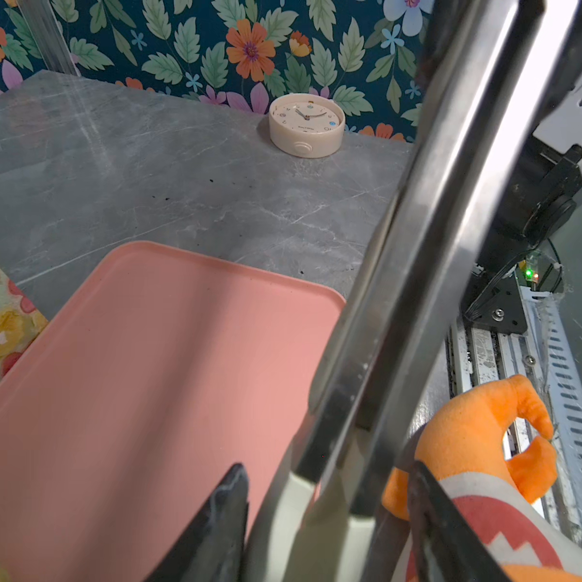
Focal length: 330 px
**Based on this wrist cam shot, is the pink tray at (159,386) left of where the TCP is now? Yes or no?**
Yes.

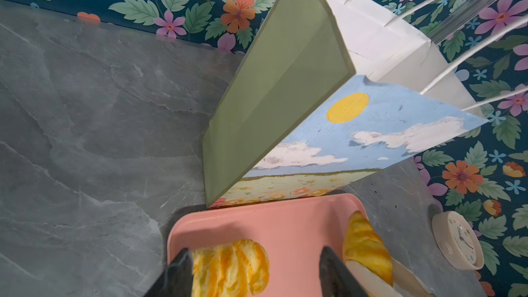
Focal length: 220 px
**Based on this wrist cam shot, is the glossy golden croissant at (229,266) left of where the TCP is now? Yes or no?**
Yes.

